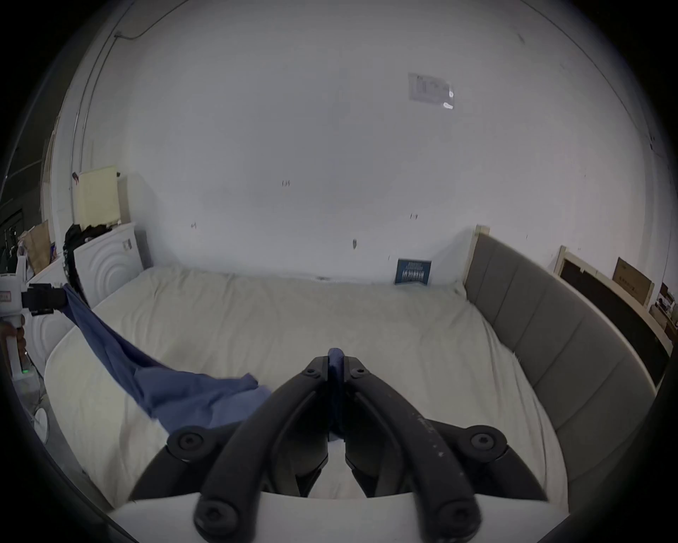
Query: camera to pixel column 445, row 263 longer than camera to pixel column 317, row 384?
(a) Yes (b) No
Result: a
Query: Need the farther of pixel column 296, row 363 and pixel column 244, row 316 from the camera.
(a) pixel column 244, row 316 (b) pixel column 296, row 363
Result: a
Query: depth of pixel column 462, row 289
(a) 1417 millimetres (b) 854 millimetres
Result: b
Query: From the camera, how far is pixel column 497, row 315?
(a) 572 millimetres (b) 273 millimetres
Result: a
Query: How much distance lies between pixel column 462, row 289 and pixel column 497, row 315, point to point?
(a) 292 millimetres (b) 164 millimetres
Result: a
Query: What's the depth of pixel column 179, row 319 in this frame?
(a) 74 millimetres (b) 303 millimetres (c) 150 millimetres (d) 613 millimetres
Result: d
